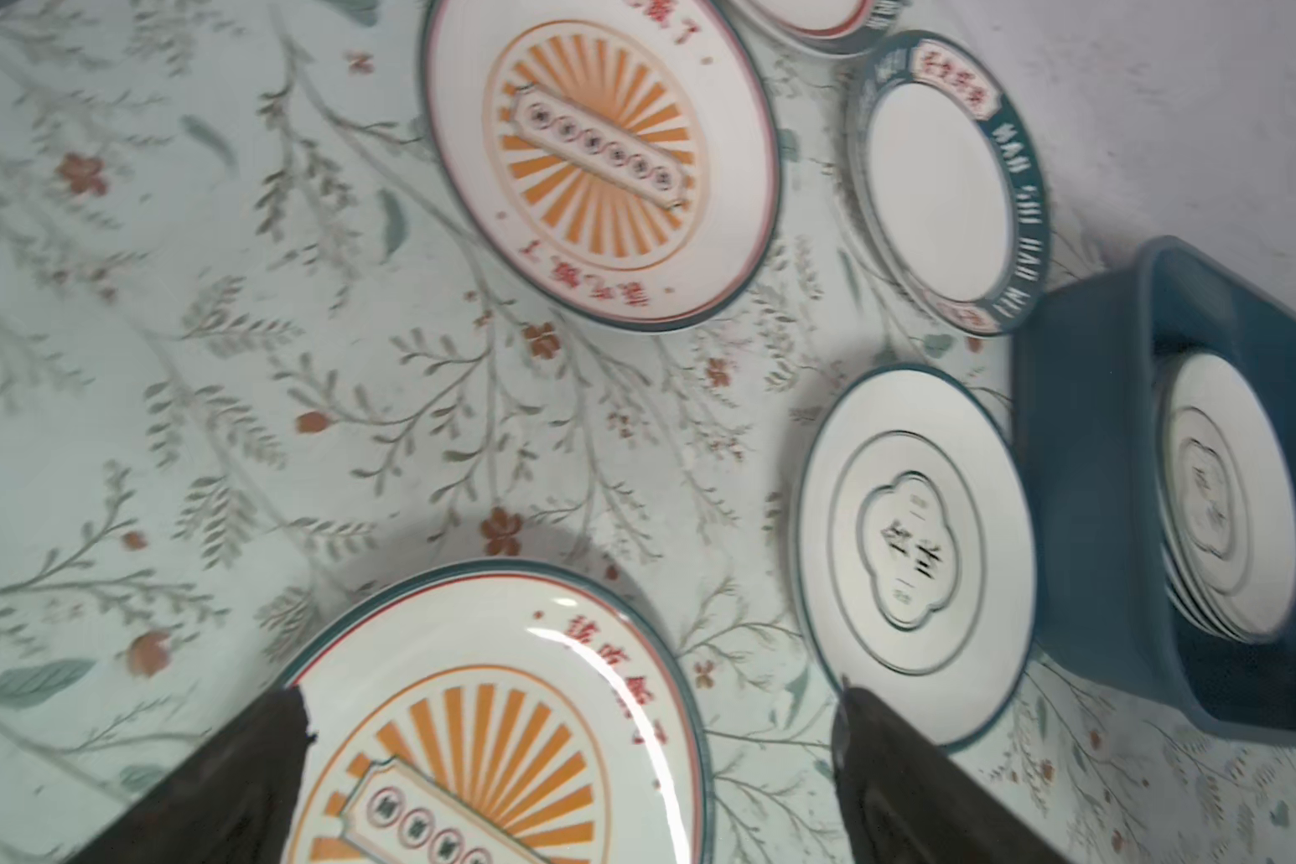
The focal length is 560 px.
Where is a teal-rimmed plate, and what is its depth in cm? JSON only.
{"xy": [946, 177], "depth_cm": 36.0}
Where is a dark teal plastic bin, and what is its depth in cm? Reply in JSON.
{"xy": [1092, 525], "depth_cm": 29.2}
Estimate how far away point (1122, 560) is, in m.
0.277
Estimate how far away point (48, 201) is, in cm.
17.8
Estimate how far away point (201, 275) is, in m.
0.191
